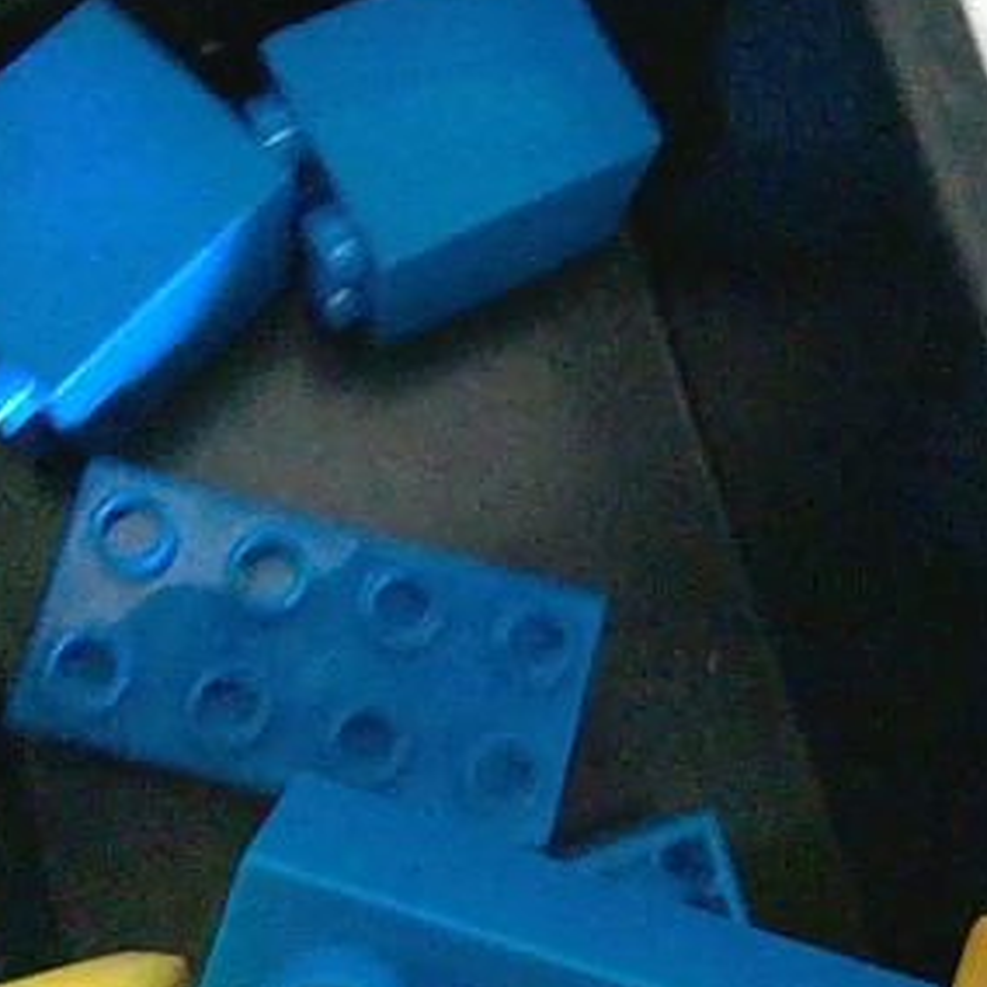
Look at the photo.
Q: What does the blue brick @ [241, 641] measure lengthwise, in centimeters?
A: 6.2
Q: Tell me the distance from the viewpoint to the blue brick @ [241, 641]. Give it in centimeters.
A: 15.7
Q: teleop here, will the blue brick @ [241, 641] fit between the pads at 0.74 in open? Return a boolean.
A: False
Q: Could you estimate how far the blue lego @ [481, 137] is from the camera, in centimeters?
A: 16.1
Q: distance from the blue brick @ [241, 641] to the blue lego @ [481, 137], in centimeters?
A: 6.5
